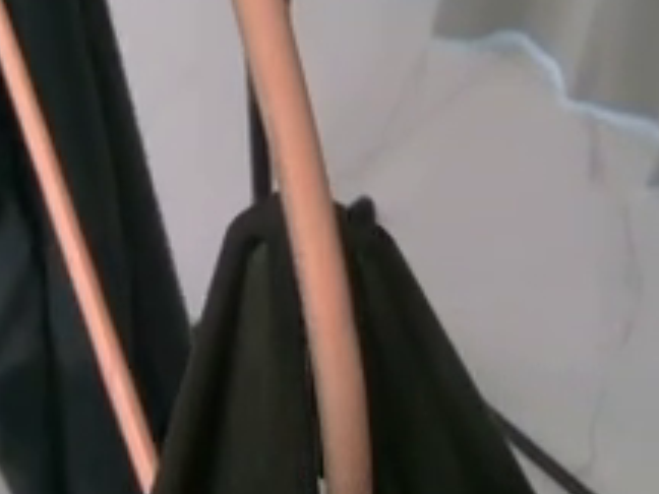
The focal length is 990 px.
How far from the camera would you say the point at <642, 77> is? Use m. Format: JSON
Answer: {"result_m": 1.46}
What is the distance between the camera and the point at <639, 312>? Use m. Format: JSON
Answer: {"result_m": 1.35}
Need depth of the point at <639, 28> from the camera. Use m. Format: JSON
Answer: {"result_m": 1.40}
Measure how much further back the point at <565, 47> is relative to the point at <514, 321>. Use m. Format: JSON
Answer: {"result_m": 0.21}
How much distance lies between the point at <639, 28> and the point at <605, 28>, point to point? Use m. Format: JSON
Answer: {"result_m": 0.05}
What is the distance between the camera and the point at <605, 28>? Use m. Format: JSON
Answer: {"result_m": 1.43}
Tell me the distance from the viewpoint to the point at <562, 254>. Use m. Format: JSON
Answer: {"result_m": 1.39}
